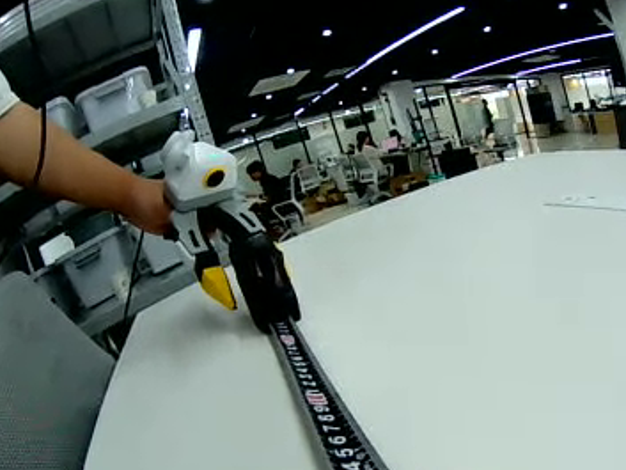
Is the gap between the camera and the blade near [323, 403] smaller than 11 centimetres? no
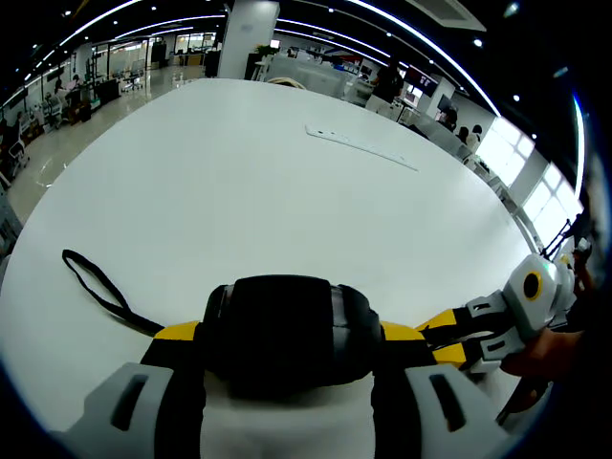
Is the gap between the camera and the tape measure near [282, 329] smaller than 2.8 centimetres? no
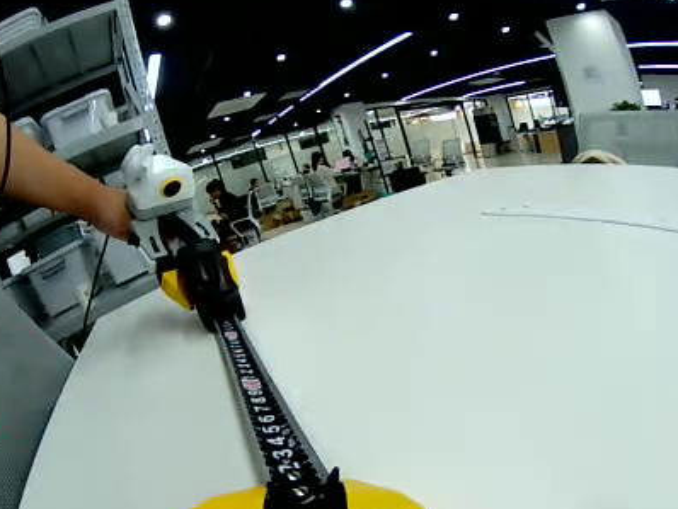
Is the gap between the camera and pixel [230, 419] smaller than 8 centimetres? no
